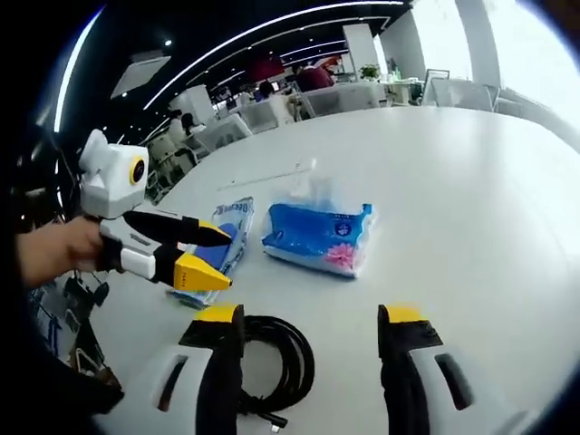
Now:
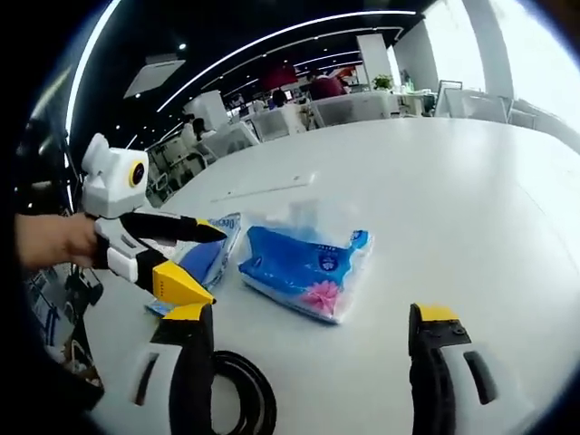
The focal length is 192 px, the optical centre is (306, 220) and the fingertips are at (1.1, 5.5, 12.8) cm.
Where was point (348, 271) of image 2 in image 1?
[361, 233]
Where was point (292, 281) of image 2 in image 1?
[313, 247]
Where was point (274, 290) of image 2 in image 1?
[298, 256]
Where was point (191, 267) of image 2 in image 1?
[207, 255]
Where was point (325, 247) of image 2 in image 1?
[341, 216]
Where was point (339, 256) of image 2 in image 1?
[352, 222]
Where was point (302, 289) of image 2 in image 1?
[323, 252]
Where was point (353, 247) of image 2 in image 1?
[364, 213]
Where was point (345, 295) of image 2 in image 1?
[360, 253]
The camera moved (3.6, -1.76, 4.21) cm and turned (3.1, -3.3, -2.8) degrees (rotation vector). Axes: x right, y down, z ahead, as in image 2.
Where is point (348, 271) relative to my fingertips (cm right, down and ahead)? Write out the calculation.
In image 1: (361, 233)
Lens distortion: small
Without the rotation = (361, 233) rotated by (-3.1, 3.3, 2.8) degrees = (373, 247)
Disparity in x = 373 - 348 = 25 px
Pixels from centre = 373 - 306 = 67 px
Depth = (focal length · move right - pixels from centre · move ahead) / disparity = (192 · 3.6 - 67 · 4.21) / 25 = (691.2 - 282.07) / 25 = 409.13 / 25 = 16.4 cm
Right of the camera ≈ 3.8 cm
Down from the camera ≈ 4.5 cm
From the fingertips = (right, down, depth) - fingertips = (3.8, 4.5, 16.4) - (1.1, 5.5, 12.8) = (2.7, -1.0, 3.6) cm
Between the fingers? no
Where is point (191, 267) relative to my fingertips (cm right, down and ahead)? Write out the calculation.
In image 1: (207, 255)
Lens distortion: too large to triangulate
Depth by eye ≈ 27.5 cm
Right of the camera ≈ -19.3 cm
Down from the camera ≈ 7.9 cm
From the fingertips = (right, down, depth) - fingertips = (-19.3, 7.9, 27.5) - (1.1, 5.5, 12.8) = (-20.4, 2.4, 14.7) cm
Between the fingers? no
